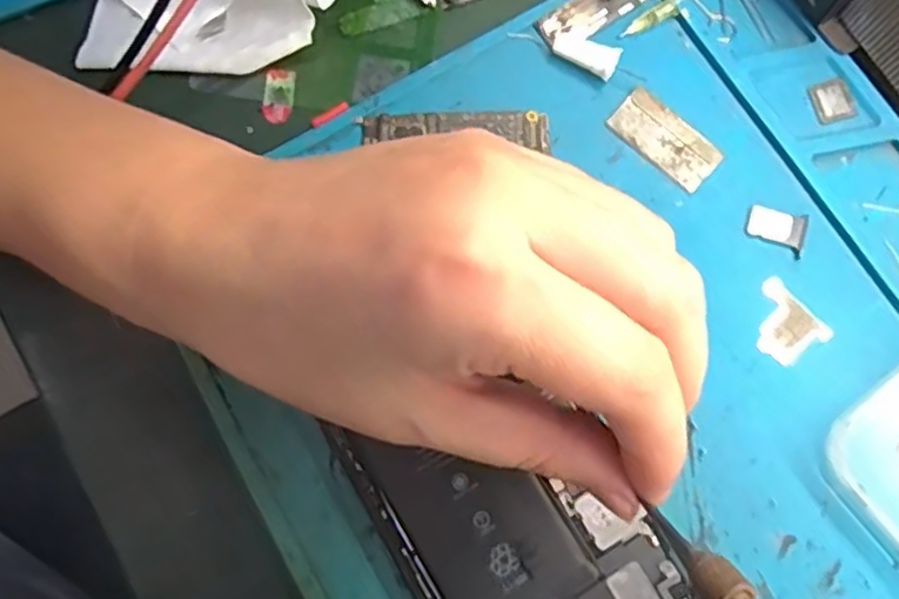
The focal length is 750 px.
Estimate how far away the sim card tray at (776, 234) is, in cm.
24.9
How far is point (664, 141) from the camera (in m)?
0.256
